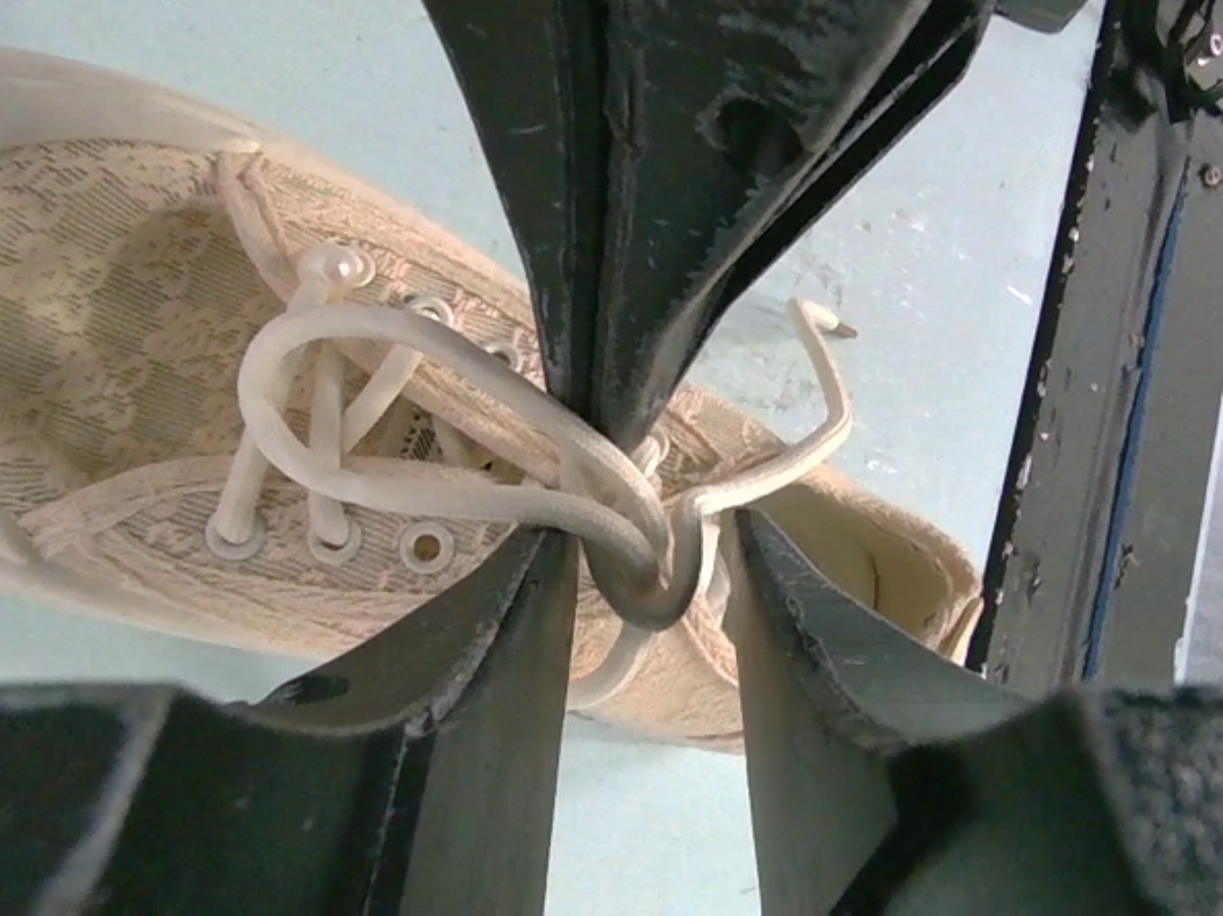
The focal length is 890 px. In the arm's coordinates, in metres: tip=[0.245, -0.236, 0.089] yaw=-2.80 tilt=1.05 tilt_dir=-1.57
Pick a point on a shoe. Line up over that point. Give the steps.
Shoe: pixel (73, 244)
Spot straight below the gripper: (645, 528)
Gap right in the image ≈ -0.085 m
Gap up in the image ≈ 0.047 m
Image right, in the arm's axes = (cos(yaw), sin(yaw)) = (cos(-2.80), sin(-2.80)) = (-0.942, -0.335)
Image up, in the arm's axes = (-sin(yaw), cos(yaw)) = (0.335, -0.942)
Move = gap right × image right + gap up × image up = -0.085 × (-0.942, -0.335) + 0.047 × (0.335, -0.942) = (0.096, -0.016) m
Target = tip + move = (0.245, -0.236) + (0.096, -0.016) = (0.341, -0.252) m
Length of the move = √(0.096² + (-0.016)²) = 0.097 m
Lined up to begin with (within 0.02 m)? 0.097 ≥ 0.02, so no
